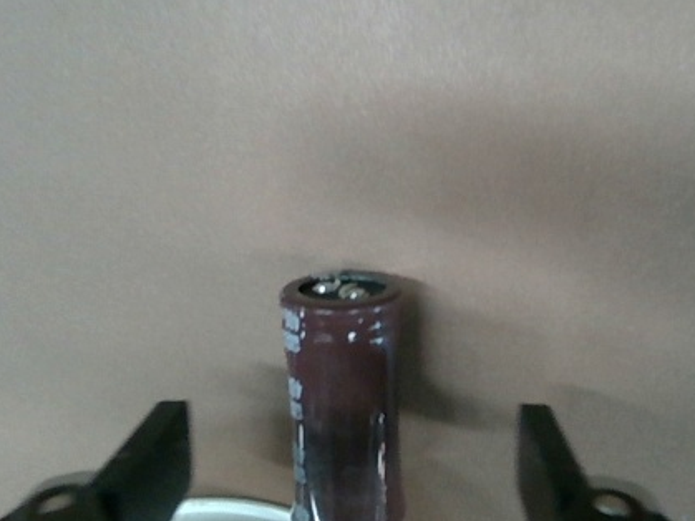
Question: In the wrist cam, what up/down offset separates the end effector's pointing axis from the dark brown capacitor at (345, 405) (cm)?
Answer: Up: 1.7 centimeters

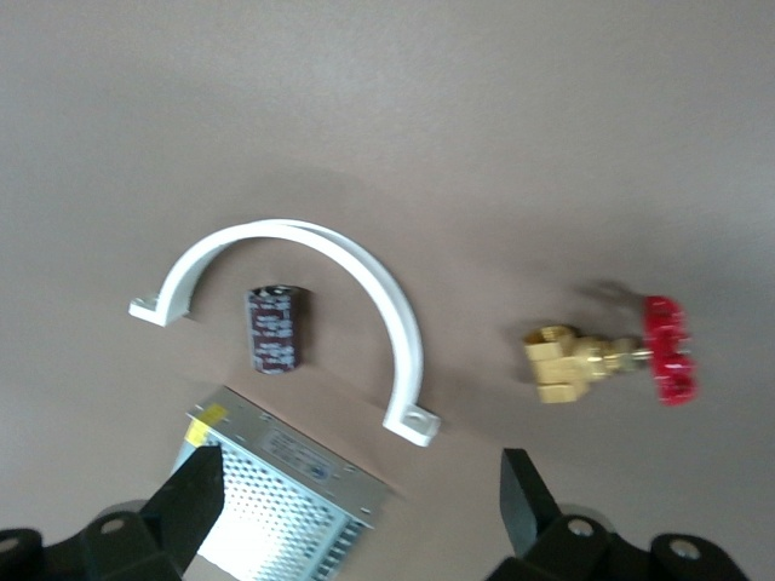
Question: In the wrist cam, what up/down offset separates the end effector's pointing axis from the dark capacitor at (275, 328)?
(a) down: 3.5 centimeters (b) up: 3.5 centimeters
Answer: b

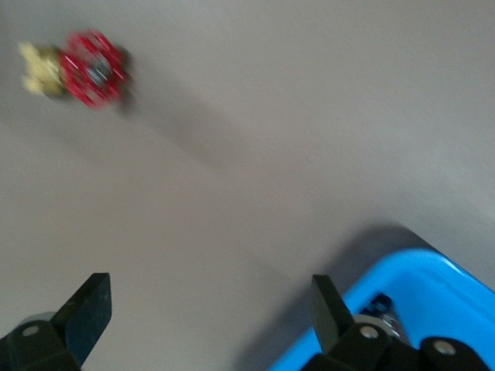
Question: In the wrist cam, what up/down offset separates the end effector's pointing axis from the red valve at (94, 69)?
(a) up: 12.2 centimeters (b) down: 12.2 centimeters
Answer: a

